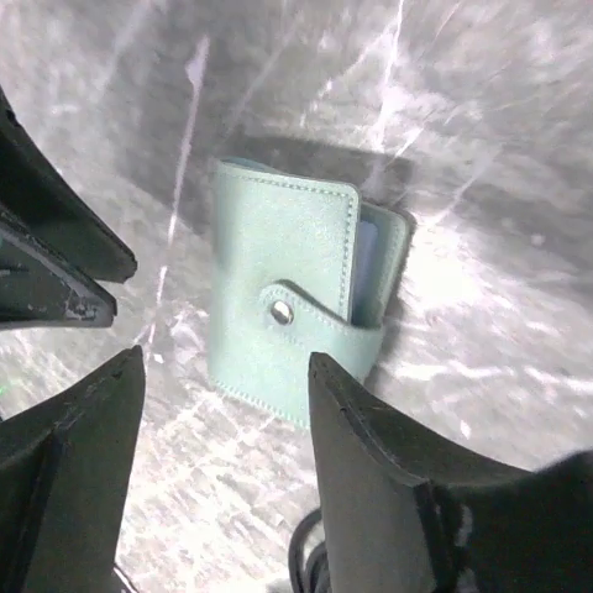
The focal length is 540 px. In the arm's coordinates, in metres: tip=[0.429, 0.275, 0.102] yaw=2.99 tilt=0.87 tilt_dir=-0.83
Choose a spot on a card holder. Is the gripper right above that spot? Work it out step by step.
Card holder: at (302, 290)
Going straight down, the gripper lands at: (346, 300)
Gap right in the picture ≈ -0.018 m
Gap up in the picture ≈ -0.001 m
Picture right, in the arm's axes = (cos(yaw), sin(yaw)) = (cos(2.99), sin(2.99)) = (-0.989, 0.151)
Picture up, in the arm's axes = (-sin(yaw), cos(yaw)) = (-0.151, -0.989)
Move = gap right * picture right + gap up * picture up = -0.018 * (-0.989, 0.151) + (-0.001) * (-0.151, -0.989) = (0.018, -0.002) m
Target = tip + move = (0.429, 0.275) + (0.018, -0.002) = (0.447, 0.273) m
Distance to move = sqrt(0.018^2 + (-0.002)^2) = 0.018 m
Lined up (within 0.02 m)? 0.018 < 0.02, so yes
